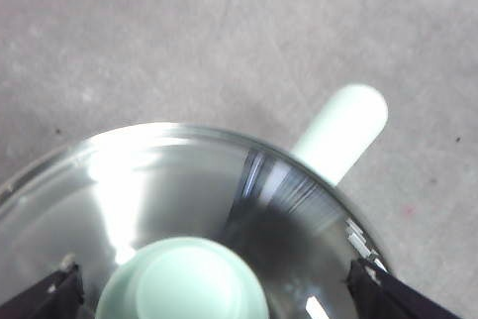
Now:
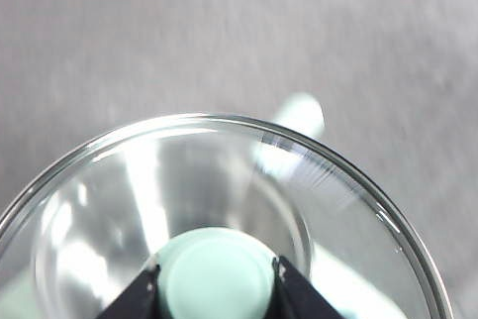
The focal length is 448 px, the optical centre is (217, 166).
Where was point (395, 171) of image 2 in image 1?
[450, 189]
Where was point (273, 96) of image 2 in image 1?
[296, 86]
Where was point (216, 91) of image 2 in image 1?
[224, 77]
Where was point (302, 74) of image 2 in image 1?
[331, 60]
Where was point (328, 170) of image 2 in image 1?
moved
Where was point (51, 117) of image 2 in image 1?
[9, 102]
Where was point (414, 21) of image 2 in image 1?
[463, 0]
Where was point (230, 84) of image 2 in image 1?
[241, 68]
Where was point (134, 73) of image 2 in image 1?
[119, 49]
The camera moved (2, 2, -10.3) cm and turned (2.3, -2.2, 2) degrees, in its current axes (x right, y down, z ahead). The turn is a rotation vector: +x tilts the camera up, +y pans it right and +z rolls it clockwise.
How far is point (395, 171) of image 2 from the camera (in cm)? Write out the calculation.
Same point in image 1: (450, 189)
Lens distortion: small
Without the rotation = (450, 189) rotated by (-2.3, 2.2, -2) degrees = (474, 199)
Shift in x = 474 − 395 = 79 px
Pixels from centre = 474 − 217 = 257 px
Depth = (focal length × move right − pixels from centre × move ahead) / shift = (448 × 2 − 257 × (-10.3)) / 79 = (896 − (-2647.1)) / 79 = 3543.1 / 79 = 44.8 cm
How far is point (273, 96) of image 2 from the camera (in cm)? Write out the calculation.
Same point in image 1: (296, 86)
Lens distortion: small
Without the rotation = (296, 86) rotated by (-2.3, 2.2, -2) degrees = (311, 101)
Shift in x = 311 − 273 = 38 px
Pixels from centre = 311 − 217 = 94 px
Depth = (focal length × move right − pixels from centre × move ahead) / shift = (448 × 2 − 94 × (-10.3)) / 38 = (896 − (-968.2)) / 38 = 1864.2 / 38 = 49.1 cm
